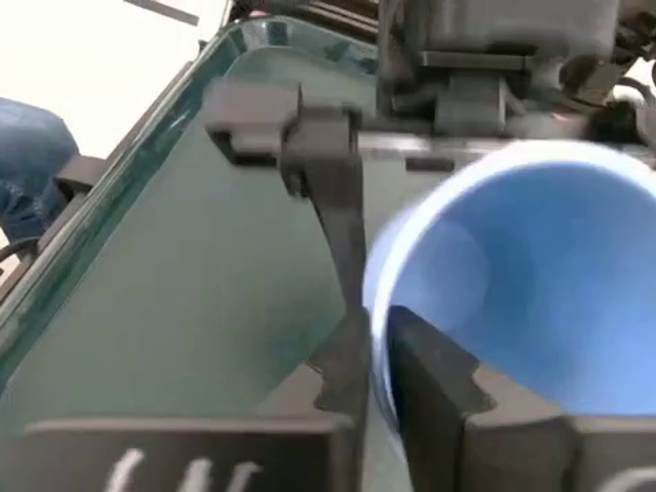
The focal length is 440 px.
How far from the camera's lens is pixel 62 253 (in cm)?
28.2

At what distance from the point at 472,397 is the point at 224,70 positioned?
1.364 feet

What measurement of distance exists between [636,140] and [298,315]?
21.2cm

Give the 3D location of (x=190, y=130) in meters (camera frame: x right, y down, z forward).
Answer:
(-0.116, -0.097, 0.374)

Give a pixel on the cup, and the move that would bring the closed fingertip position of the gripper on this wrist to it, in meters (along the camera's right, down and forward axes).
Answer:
[563, 289], offset (0.059, -0.006, 0.022)

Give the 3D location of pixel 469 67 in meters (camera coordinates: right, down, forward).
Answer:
(0.048, -0.061, 0.150)

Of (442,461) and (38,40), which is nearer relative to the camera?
(442,461)

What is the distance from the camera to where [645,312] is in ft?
0.351

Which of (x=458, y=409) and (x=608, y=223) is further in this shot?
(x=608, y=223)

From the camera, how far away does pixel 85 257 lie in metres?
0.295

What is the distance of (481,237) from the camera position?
148 mm

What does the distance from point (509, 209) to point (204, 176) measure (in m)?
0.271

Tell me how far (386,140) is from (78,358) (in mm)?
223

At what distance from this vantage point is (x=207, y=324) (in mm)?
287

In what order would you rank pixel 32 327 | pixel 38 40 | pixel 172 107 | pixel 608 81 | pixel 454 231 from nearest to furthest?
pixel 454 231, pixel 32 327, pixel 172 107, pixel 608 81, pixel 38 40

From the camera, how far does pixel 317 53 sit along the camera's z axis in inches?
17.44

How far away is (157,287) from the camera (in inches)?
11.64

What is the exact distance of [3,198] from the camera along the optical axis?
1.972ft
